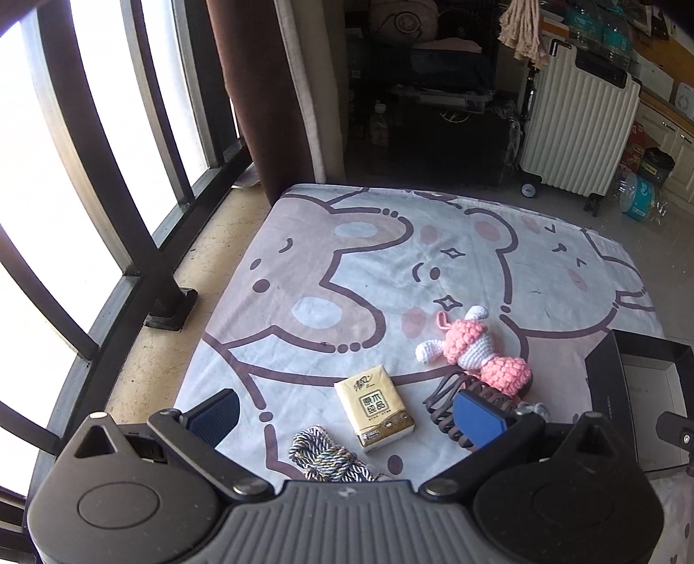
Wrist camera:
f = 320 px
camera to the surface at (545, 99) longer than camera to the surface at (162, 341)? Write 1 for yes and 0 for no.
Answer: 1
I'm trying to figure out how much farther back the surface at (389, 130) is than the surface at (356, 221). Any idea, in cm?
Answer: My estimate is 26.5 cm.
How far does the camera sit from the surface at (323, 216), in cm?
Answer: 51.7 cm or so.
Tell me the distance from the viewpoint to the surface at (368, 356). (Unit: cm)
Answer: Its depth is about 36.5 cm.
